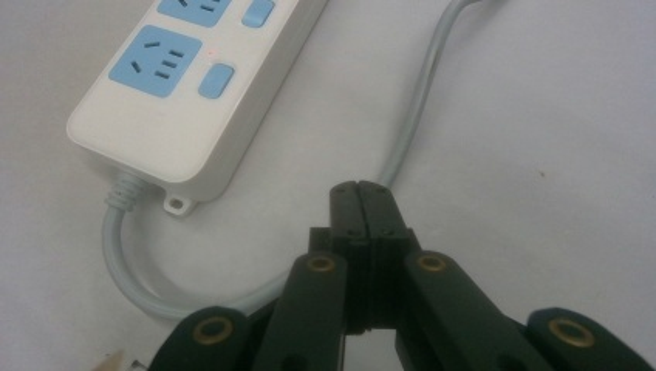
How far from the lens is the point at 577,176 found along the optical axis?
0.160 meters

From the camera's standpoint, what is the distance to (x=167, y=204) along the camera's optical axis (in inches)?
6.19

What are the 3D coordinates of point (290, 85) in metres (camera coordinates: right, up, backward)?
(-0.020, 0.054, -0.182)

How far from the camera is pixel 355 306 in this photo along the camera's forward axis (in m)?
0.081

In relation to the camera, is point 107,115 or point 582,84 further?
point 582,84

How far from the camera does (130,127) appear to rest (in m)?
0.145

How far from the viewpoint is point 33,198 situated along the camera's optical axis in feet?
0.550

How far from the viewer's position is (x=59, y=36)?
0.202 m

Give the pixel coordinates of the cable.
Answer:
[420, 107]

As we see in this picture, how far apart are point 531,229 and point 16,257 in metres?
0.241

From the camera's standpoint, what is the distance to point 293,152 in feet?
0.556

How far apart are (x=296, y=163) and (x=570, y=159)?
134mm

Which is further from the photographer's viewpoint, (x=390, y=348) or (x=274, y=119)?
(x=274, y=119)

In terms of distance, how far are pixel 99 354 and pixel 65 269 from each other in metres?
0.043

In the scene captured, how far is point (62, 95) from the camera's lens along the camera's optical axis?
18.8 centimetres

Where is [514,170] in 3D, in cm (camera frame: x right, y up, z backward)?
(9.0, 0.7, -16.2)

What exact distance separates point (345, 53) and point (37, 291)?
0.191m

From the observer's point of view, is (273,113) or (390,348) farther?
(273,113)
